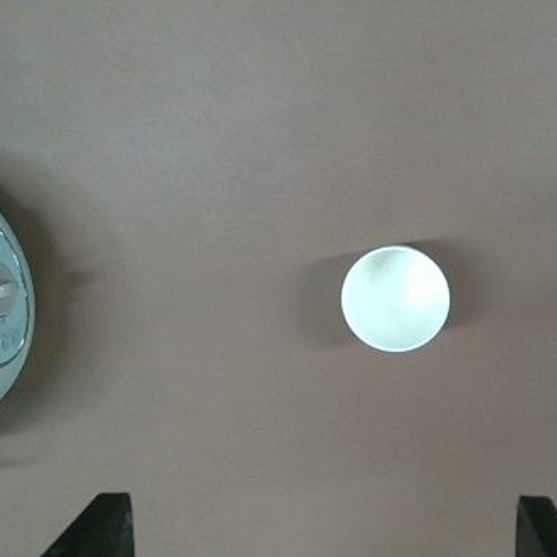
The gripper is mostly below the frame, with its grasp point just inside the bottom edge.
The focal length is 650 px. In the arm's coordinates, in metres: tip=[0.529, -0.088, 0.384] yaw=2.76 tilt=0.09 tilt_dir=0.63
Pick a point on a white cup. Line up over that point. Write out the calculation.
White cup: pixel (396, 290)
Spot straight below the gripper: (372, 295)
Offset right in the image ≈ 0.018 m
Offset up in the image ≈ 0.002 m
Image right, in the arm's axes = (cos(yaw), sin(yaw)) = (cos(2.76), sin(2.76)) = (-0.928, 0.372)
Image up, in the arm's axes = (-sin(yaw), cos(yaw)) = (-0.372, -0.928)
Move = offset right · image right + offset up · image up = 0.018 · (-0.928, 0.372) + 0.002 · (-0.372, -0.928) = (-0.017, 0.005) m
Target = tip + move = (0.529, -0.088) + (-0.017, 0.005) = (0.512, -0.083) m
Distance to move = √((-0.017)² + 0.005²) = 0.018 m
Already lined up (within 0.02 m)? 0.018 < 0.02, so yes
